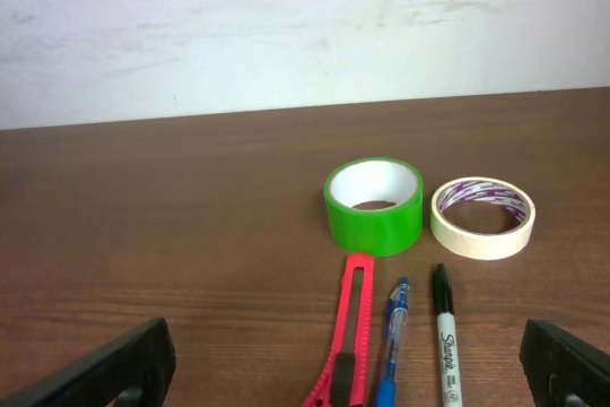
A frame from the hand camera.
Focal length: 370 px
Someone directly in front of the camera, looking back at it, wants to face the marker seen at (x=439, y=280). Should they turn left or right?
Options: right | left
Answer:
left
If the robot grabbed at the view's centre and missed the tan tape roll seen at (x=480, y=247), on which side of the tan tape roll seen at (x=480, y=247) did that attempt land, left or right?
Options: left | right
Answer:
left
